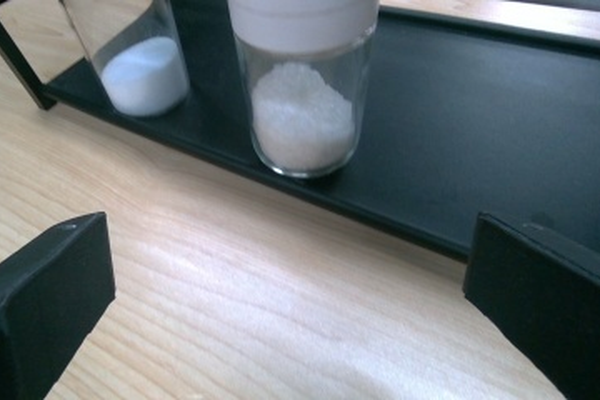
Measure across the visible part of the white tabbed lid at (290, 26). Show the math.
Actual size: about 5.1 cm
Edge pixels: (234, 26), (369, 26)
Size in the image = 369 - 234 = 135 px
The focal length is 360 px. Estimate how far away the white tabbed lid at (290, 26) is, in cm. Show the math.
Depth = focal length * actual size / size in the image = 360 * 5.1 / 135 = 13.6 cm
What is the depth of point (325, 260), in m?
0.18
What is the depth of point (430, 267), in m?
0.18
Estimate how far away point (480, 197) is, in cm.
18.4
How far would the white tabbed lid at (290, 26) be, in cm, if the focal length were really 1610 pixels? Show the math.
Depth = focal length * actual size / size in the image = 1610 * 5.1 / 135 = 60.8 cm
